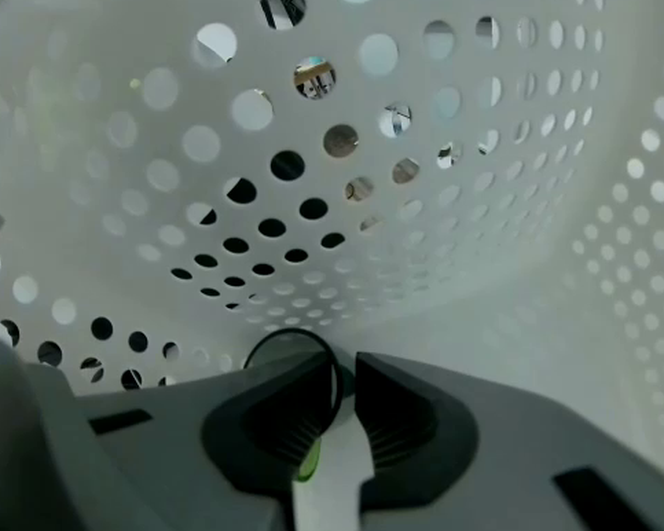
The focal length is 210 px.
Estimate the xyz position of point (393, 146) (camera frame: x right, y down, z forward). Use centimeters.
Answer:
(1.8, -3.4, 5.3)

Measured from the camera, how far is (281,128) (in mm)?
46

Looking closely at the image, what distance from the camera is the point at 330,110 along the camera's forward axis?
0.145 feet

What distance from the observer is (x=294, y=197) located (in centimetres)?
6.2

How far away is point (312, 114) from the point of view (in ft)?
0.15

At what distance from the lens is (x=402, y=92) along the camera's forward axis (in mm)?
41

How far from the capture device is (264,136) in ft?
0.15

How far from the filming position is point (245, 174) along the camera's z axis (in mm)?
54

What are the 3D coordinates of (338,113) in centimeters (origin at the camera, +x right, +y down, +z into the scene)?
(0.1, -3.8, 4.5)

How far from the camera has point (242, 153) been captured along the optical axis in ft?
0.16

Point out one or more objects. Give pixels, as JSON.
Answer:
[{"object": "cup", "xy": [278, 345]}]
